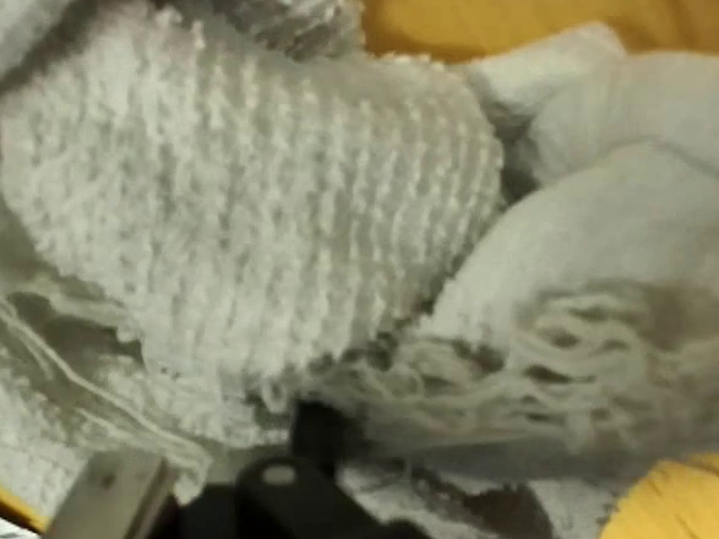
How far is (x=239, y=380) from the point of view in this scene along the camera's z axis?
150 millimetres

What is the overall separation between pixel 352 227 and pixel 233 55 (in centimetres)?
3.2

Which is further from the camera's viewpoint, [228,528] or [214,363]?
[214,363]

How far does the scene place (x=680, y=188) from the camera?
0.13 m

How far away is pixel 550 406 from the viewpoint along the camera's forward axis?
134 mm

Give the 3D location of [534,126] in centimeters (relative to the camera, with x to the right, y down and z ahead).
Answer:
(3.1, -2.5, 16.0)

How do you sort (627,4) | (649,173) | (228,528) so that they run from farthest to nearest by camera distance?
(627,4)
(649,173)
(228,528)

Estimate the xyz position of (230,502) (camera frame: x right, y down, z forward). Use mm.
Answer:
(-17, 31, 119)

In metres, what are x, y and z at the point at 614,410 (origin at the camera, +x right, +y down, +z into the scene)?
(0.038, 0.021, 0.132)

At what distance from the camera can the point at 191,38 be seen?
0.14 meters

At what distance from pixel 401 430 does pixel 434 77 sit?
0.196ft

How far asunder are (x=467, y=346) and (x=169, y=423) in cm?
5.7

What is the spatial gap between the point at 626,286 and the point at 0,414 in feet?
0.38

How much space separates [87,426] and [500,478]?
0.254ft

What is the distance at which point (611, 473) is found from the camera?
140mm

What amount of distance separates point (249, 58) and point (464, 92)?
0.120ft

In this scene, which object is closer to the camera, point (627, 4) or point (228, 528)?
point (228, 528)

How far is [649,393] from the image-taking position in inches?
5.08

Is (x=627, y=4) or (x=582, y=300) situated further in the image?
(x=627, y=4)

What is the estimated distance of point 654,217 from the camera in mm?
133

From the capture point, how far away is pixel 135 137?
141mm

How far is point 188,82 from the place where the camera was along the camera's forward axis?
5.45 inches

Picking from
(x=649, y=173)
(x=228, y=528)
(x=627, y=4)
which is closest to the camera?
(x=228, y=528)
